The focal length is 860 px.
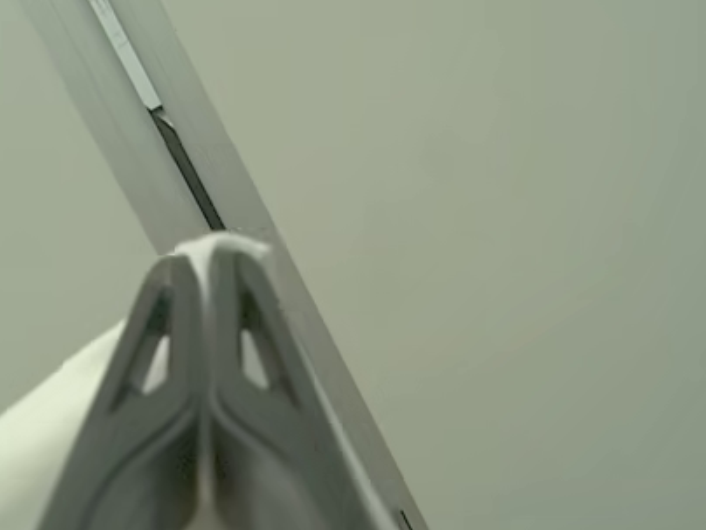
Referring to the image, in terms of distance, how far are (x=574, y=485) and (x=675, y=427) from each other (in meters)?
0.062

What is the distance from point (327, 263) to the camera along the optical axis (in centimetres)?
47.9

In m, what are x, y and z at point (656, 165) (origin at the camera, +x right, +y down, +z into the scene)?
(0.142, -0.049, 0.449)

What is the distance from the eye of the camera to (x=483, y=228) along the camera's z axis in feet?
1.529

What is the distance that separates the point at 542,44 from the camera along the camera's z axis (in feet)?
1.419

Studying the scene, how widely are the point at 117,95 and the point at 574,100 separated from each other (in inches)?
9.26

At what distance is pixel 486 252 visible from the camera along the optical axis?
47.1 cm

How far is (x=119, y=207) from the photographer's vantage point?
1.562ft

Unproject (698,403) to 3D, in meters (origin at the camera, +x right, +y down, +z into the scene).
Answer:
(0.173, 0.070, 0.491)

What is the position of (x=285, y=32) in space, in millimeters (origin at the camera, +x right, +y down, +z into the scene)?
(-35, -119, 438)

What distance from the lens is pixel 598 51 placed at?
0.432m

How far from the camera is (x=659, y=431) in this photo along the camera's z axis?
1.636ft

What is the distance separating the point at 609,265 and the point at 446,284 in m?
0.080

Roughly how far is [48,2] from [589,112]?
11.30 inches

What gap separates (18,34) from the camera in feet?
1.475

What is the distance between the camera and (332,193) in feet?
1.525

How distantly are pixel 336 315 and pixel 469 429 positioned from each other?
0.319ft

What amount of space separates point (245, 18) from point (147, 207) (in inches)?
4.72
